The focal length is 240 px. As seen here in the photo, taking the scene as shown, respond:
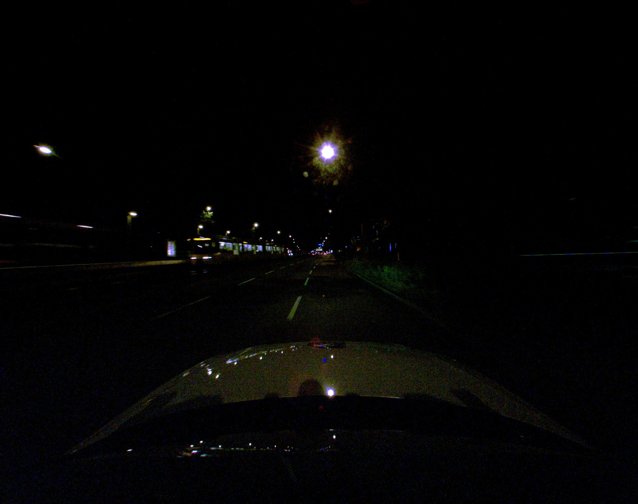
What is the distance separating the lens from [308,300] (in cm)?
767

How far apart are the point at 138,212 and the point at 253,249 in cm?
1714

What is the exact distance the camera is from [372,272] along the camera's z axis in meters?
13.5

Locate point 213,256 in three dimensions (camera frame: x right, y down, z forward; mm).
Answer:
(-11849, 585, 25689)

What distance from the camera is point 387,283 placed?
984cm

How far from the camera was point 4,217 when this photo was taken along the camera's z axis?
39.8 feet

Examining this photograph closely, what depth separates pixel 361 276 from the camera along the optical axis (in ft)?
46.0

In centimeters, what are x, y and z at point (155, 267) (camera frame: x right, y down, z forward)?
(-1530, 152, 2174)

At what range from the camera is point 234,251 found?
30745mm

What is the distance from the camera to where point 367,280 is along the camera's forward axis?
12.3 meters

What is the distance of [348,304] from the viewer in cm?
703

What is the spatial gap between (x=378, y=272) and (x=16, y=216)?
18727mm

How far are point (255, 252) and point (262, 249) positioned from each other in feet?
14.0

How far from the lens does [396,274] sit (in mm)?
10568

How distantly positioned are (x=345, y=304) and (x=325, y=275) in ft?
30.5

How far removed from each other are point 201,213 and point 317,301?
160 feet

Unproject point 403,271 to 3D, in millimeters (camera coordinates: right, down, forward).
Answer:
(3754, 950, 11229)
